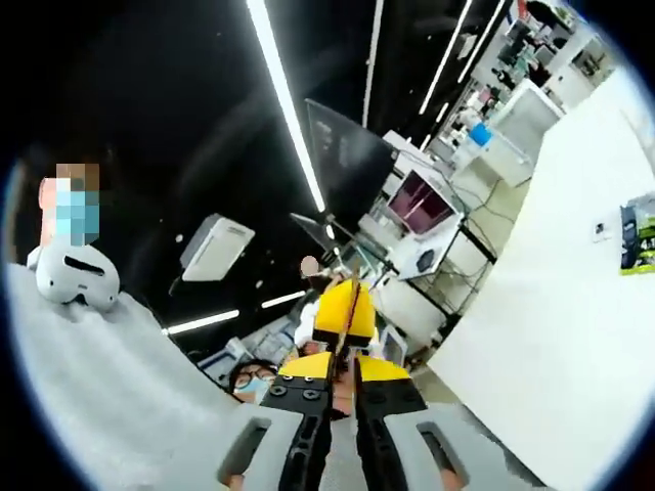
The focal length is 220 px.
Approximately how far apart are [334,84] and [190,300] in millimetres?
3847

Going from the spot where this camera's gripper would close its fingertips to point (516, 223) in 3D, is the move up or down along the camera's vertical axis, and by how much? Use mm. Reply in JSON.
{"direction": "up", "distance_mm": 156}

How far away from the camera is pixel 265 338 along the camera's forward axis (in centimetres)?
493.0

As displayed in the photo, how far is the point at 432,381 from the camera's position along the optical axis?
131.5 centimetres

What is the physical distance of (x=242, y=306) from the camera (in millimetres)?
4571

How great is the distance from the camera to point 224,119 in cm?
150.5

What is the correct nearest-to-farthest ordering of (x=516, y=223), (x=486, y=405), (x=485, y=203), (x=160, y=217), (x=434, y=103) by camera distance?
(x=486, y=405), (x=516, y=223), (x=160, y=217), (x=485, y=203), (x=434, y=103)

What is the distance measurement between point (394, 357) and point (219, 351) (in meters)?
5.098

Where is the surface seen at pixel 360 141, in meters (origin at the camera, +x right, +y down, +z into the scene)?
(0.062, -0.354, 0.601)

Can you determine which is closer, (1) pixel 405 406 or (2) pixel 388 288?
(1) pixel 405 406

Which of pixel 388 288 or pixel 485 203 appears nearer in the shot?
pixel 388 288

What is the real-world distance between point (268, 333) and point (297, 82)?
5.250 meters

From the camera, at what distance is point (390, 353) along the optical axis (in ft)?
4.514

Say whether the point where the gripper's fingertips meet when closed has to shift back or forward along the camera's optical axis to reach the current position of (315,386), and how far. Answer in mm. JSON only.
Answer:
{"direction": "back", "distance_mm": 53}

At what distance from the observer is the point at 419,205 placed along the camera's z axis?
0.795 metres

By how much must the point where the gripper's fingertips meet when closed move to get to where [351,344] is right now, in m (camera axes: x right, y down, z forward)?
(-0.003, 0.015, 0.034)

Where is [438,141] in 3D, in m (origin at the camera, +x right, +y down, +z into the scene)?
(2.509, -2.943, 4.600)

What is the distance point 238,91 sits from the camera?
4.501 feet

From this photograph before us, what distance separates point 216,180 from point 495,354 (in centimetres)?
256.5

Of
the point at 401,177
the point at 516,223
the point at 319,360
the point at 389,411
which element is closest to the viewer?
the point at 389,411

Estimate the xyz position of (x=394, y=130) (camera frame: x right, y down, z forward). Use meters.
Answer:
(1.346, -3.154, 4.661)

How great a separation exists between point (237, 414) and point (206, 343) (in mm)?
5539

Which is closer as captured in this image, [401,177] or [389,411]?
[389,411]

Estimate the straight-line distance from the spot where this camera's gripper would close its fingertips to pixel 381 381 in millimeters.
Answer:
47

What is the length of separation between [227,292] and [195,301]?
769 millimetres

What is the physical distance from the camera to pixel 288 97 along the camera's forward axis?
5.267 ft

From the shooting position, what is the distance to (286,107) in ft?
5.595
